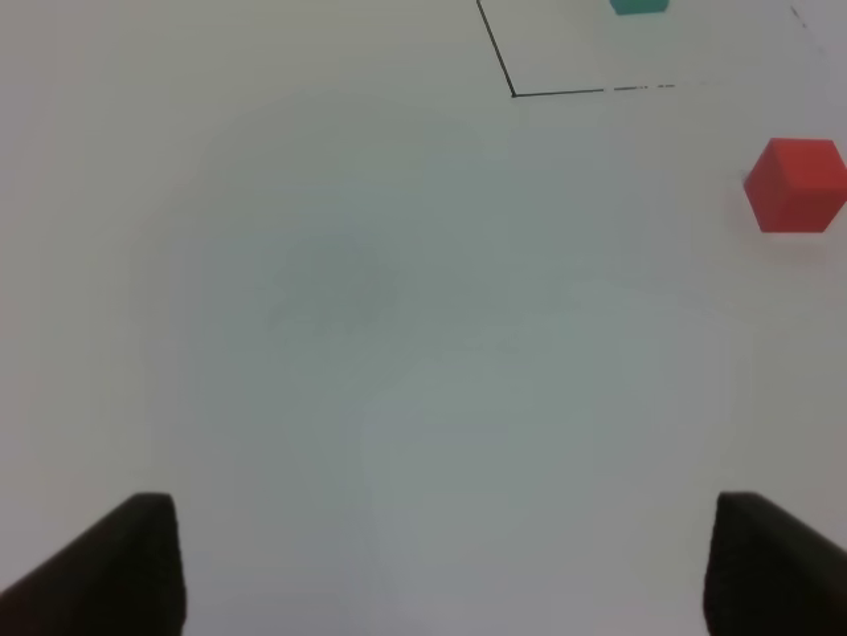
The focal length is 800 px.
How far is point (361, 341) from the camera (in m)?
0.339
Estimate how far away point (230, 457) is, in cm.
30.5
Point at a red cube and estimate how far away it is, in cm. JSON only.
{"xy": [796, 186], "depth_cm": 37.4}
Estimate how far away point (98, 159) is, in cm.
38.4
